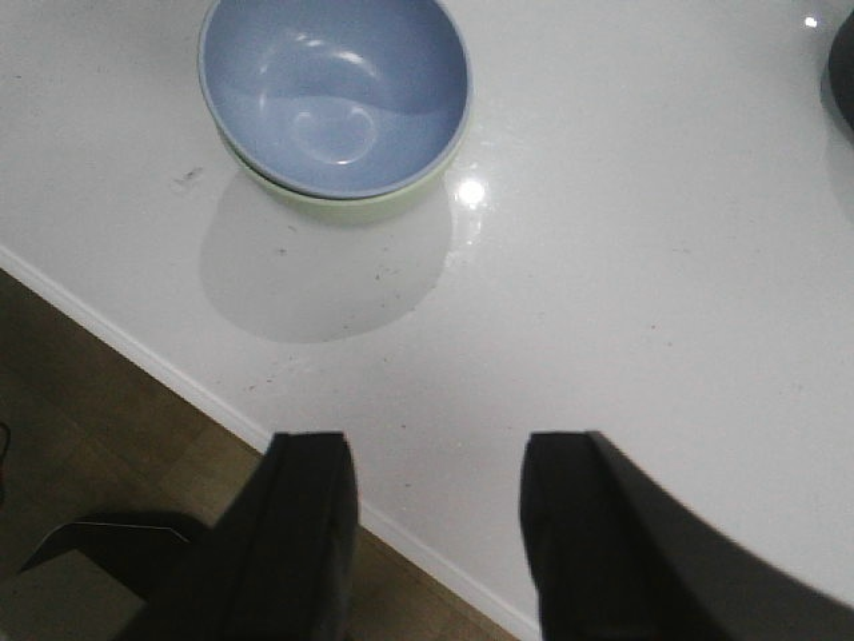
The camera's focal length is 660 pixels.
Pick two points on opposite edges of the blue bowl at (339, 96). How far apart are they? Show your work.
True size ≈ 13.0 cm
Edges: (206, 99), (469, 99)
Size in the image = 469 − 206 = 263 px
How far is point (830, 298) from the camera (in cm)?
37.3
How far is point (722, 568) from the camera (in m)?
0.075
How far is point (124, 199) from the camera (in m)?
0.378
